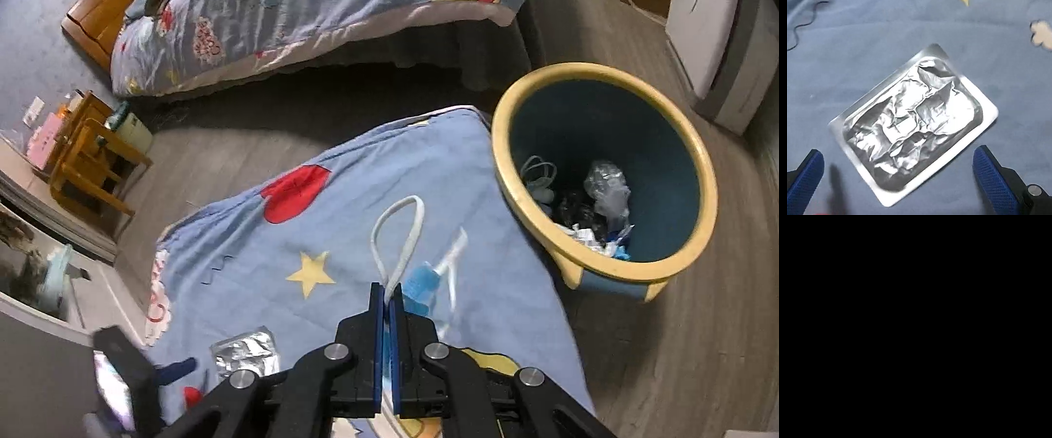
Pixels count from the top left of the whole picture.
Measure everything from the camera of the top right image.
Operator: Give the depth of the blue cartoon-print cloth @ column 841, row 50 relative to the camera.
Robot: 14.3 centimetres
Operator: Give the depth of the sheet @ column 866, row 18 relative to the camera.
Robot: 14.8 centimetres
Operator: Give the depth of the crumpled foil packet @ column 916, row 122 relative to the camera.
Robot: 12.7 centimetres
Operator: Give the depth of pixel column 831, row 148 relative to the camera.
Robot: 12.7 centimetres
